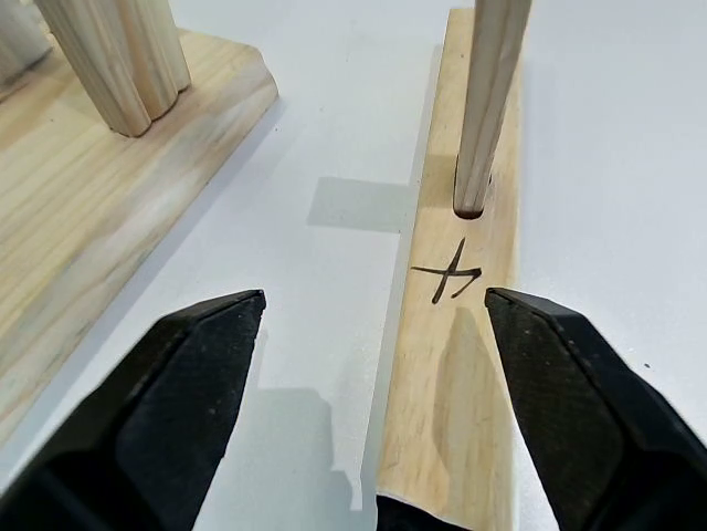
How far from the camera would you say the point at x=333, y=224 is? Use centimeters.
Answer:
around 15.3 cm
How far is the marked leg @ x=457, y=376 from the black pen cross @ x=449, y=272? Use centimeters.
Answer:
around 3.7 cm
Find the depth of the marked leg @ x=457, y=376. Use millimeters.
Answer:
around 107 mm
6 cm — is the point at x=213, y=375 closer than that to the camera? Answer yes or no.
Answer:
no
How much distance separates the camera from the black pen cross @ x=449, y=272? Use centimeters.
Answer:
around 12.3 cm
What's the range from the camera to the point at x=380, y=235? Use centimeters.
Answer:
around 14.8 cm
